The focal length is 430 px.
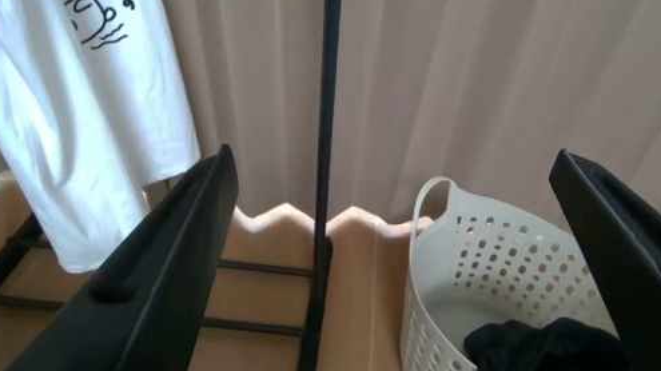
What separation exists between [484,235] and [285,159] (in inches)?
20.54

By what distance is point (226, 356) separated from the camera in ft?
2.975

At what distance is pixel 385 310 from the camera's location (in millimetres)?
1012

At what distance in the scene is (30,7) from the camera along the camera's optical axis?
48.6cm

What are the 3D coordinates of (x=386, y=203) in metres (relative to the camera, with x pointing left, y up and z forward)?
(-0.155, -0.049, 1.162)

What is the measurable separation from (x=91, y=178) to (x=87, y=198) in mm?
34

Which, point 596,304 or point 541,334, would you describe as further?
point 596,304

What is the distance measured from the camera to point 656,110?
0.870m

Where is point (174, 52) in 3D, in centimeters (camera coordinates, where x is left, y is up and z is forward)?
(26.7, 22.9, 76.1)

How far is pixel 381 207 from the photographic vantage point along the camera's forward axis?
3.864 ft

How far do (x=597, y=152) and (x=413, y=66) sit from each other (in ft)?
1.611

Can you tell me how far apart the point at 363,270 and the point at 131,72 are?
0.687 m

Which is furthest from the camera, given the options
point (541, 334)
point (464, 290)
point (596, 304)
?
point (464, 290)

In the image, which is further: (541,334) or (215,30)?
(215,30)

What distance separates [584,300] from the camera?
2.617ft

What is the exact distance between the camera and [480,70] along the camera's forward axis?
0.875 metres

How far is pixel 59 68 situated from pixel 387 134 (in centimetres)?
66.2

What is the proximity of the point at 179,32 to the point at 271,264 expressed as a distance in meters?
0.567

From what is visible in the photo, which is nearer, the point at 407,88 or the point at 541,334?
the point at 541,334

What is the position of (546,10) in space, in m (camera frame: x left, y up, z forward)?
(-0.405, 0.329, 0.770)

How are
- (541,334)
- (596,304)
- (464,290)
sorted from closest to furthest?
(541,334)
(596,304)
(464,290)

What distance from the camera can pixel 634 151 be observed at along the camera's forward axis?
944 millimetres

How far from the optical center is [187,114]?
0.835 m
